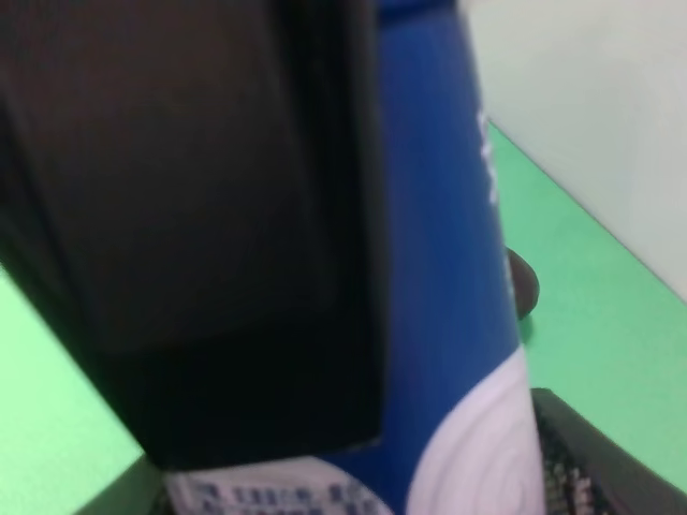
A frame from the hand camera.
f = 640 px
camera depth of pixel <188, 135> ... 6cm.
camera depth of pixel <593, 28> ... 41cm.
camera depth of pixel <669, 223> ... 45cm.
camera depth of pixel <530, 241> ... 48cm.
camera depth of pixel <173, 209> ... 6cm.
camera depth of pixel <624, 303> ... 48cm.
